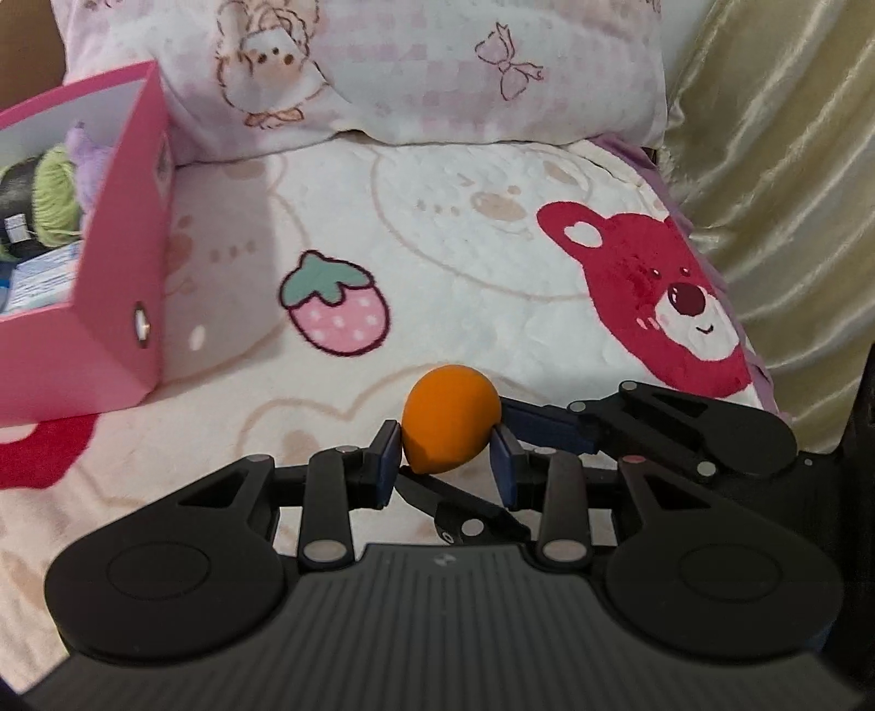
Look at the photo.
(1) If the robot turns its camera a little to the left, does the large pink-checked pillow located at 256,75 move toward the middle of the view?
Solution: yes
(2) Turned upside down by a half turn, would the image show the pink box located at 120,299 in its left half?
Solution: no
